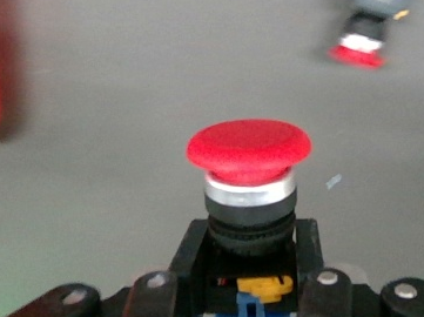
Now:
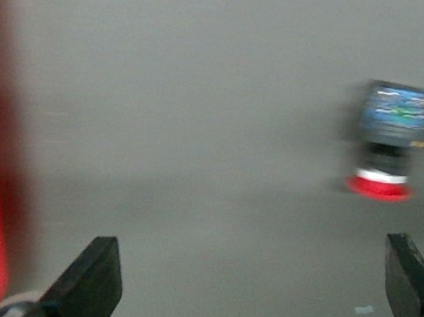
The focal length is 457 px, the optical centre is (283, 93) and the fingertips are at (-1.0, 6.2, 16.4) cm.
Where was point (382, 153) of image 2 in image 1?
[363, 21]
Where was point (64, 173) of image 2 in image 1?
[54, 22]
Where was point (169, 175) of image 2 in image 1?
[157, 33]
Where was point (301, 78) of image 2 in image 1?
out of view
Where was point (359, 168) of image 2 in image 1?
[341, 36]
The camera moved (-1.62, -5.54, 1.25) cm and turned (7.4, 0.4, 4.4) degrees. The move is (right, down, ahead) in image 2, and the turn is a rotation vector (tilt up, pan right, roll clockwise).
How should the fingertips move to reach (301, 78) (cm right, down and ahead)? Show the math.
Same point in image 1: out of view, so can't triangulate
Depth by eye ≈ 32.0 cm
Right of the camera = (x - centre x) × depth / focal length = (301 - 283) × 32.0 / 457 = 1.3 cm
Down from the camera = (y - centre y) × depth / focal length = (78 - 93) × 32.0 / 457 = -1.1 cm
Offset = (right, down, depth) - fingertips = (1.3, -1.1, 32.0) - (-1.0, 6.2, 16.4) = (2.3, -7.3, 15.6) cm
Between the fingers? no
